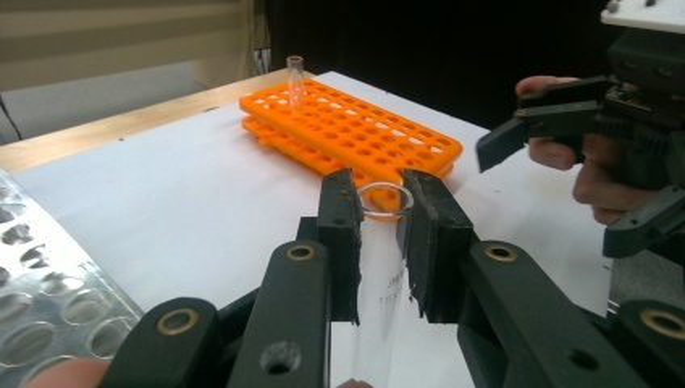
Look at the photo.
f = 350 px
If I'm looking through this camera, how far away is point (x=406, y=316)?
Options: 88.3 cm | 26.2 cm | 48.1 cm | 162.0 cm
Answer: 26.2 cm
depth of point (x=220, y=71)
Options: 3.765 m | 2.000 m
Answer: 2.000 m
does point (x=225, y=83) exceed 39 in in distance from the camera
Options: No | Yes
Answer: Yes
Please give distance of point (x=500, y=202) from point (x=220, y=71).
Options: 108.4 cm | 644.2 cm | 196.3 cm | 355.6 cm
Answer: 196.3 cm
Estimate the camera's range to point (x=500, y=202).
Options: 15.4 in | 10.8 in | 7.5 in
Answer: 15.4 in
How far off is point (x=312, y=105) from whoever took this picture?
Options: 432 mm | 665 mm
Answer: 432 mm
